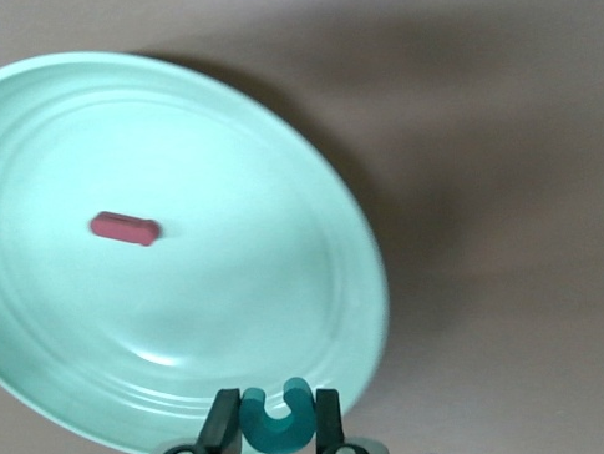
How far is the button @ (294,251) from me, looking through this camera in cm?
I can't answer that: there isn't a button in the photo.
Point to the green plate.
(18,352)
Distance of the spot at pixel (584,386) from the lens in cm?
approx. 22 cm
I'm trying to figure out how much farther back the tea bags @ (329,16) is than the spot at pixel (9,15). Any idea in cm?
I can't see the tea bags here.
